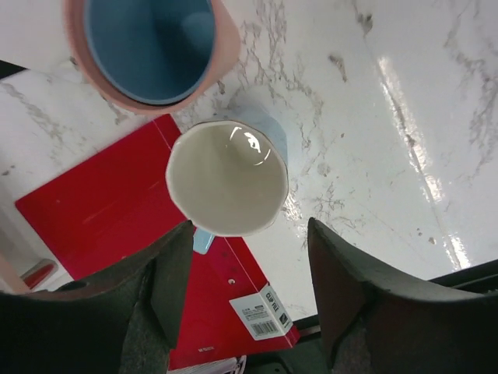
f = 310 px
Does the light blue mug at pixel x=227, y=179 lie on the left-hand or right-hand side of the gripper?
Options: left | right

left

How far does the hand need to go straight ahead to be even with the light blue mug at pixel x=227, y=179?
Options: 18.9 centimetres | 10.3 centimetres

10.3 centimetres

